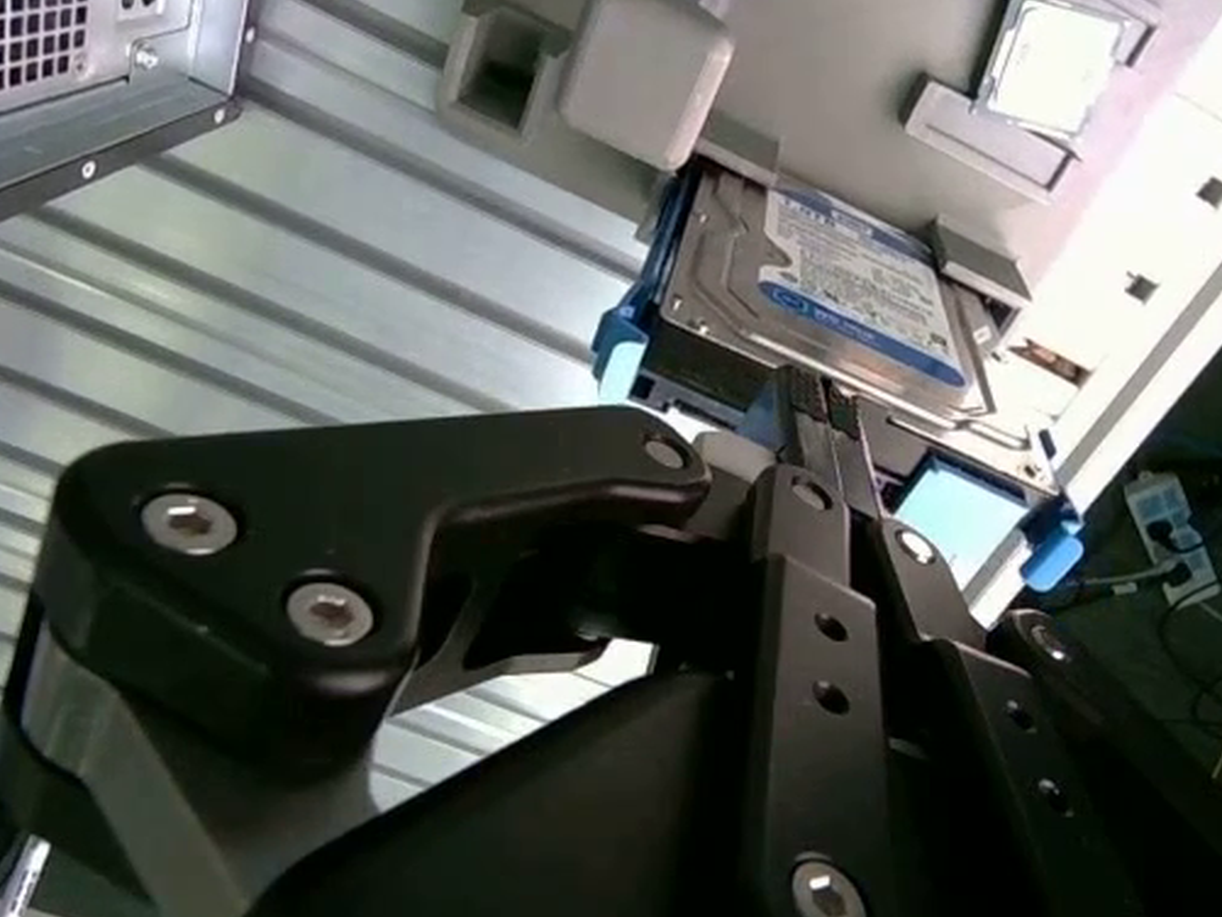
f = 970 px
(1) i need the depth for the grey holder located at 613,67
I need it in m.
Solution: Roughly 0.186 metres from the viewpoint.
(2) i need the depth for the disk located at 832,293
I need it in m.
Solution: Roughly 0.255 metres from the viewpoint.
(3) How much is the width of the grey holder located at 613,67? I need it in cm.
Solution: Roughly 2.9 centimetres.
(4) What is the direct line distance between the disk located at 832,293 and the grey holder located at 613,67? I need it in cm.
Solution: About 8.9 centimetres.
